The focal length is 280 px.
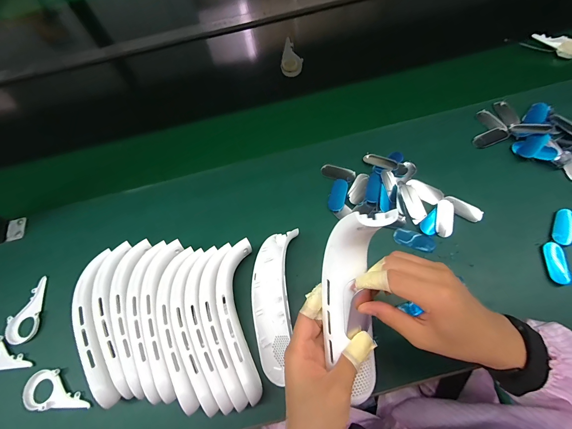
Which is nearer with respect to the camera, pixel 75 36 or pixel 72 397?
pixel 72 397

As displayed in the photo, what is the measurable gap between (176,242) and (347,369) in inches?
11.49

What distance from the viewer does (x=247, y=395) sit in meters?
0.321

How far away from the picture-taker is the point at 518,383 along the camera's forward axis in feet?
0.822

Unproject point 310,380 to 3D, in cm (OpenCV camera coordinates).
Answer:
(2.2, 14.6, 25.1)

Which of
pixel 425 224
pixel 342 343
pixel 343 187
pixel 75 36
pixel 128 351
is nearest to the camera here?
pixel 342 343

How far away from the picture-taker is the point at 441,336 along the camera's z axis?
23.4 cm

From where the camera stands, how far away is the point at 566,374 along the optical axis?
0.249 meters

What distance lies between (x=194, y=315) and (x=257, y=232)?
14.6 centimetres

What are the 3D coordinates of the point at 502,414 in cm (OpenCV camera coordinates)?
(21.1, 19.5, 27.7)

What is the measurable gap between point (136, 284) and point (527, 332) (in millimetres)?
442

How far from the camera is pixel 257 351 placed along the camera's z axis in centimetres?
36.8

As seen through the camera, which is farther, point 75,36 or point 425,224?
point 75,36

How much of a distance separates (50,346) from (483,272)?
0.627 m

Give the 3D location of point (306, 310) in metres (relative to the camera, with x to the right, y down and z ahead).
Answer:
(0.020, 0.094, 0.277)

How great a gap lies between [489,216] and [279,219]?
1.037ft

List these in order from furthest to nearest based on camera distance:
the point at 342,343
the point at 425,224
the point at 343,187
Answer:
the point at 343,187
the point at 425,224
the point at 342,343

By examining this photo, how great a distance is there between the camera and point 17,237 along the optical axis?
48.8 cm

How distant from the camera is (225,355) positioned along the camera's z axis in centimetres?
34.0

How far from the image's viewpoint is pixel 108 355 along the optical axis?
13.78 inches

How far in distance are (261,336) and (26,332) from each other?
0.354m

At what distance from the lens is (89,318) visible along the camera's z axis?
374 millimetres

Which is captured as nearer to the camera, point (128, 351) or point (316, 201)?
point (128, 351)
